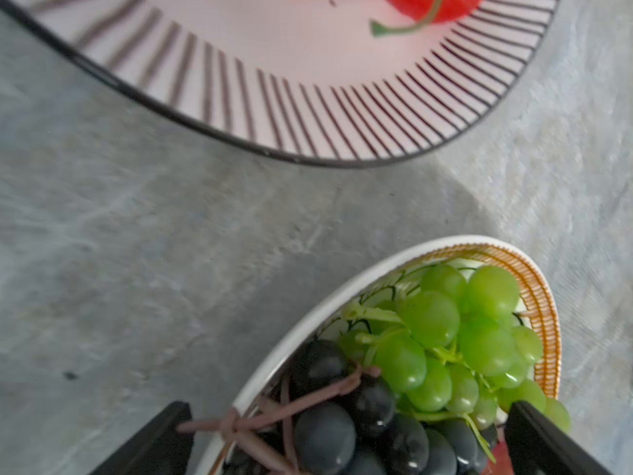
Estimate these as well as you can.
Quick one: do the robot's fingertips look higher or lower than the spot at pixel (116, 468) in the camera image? higher
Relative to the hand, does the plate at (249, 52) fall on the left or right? left
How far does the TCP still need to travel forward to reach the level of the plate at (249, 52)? 0.04 meters
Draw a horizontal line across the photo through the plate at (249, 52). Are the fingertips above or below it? below
